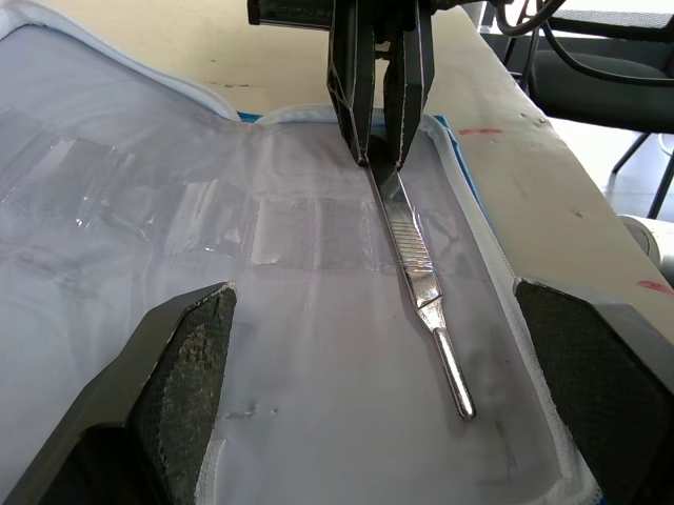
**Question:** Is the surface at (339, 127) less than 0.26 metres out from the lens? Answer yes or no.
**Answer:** yes

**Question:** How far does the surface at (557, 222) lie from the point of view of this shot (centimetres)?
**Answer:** 14.1 centimetres

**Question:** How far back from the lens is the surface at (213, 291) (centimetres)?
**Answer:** 8.6 centimetres

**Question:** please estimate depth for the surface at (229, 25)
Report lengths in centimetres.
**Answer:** 28.2 centimetres

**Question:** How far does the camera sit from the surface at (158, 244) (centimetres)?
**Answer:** 11.2 centimetres

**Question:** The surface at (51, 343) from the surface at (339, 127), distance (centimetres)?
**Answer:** 11.6 centimetres

